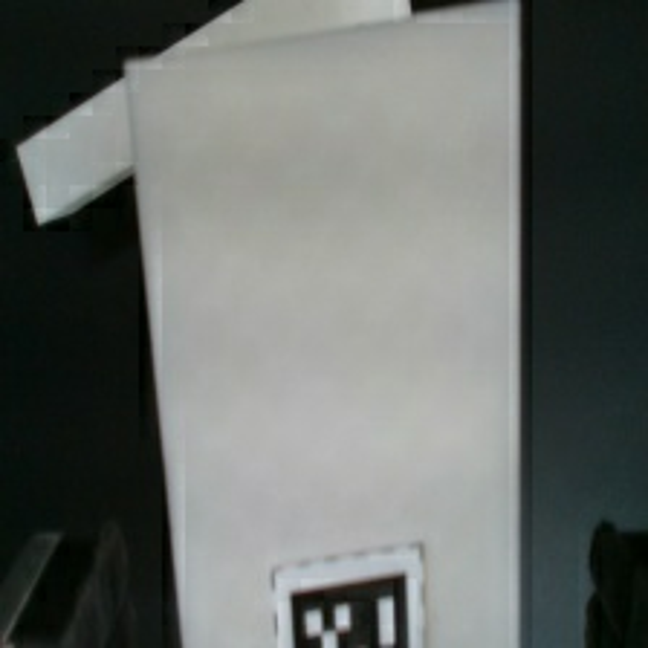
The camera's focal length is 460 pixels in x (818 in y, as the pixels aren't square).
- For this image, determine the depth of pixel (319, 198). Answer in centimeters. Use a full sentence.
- Pixel (319, 198) is at a depth of 6.7 centimeters.
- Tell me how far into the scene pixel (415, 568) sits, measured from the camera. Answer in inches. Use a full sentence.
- Seen from the camera, pixel (415, 568) lies at a depth of 3.0 inches.
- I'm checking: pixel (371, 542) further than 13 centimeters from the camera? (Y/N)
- N
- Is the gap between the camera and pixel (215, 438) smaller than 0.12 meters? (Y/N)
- Y
